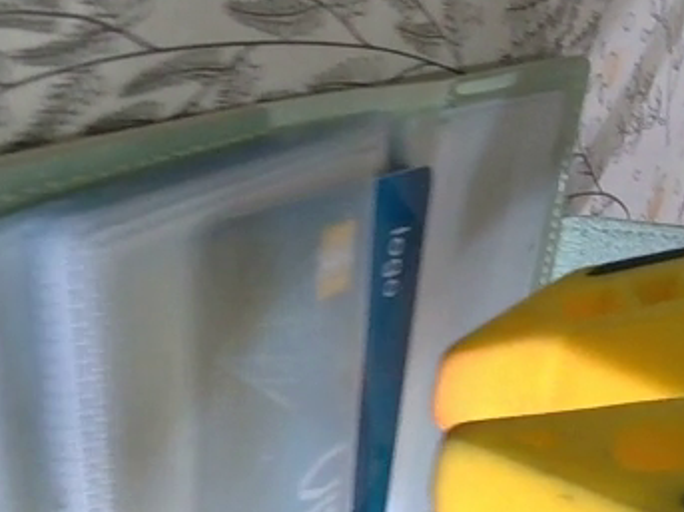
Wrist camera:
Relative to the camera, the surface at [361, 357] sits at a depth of 134 millimetres.
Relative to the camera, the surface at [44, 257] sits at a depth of 79 millimetres.
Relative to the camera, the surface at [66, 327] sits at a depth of 82 millimetres.
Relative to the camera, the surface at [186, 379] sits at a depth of 98 millimetres.
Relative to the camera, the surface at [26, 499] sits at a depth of 87 millimetres.
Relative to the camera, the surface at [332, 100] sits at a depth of 119 millimetres.
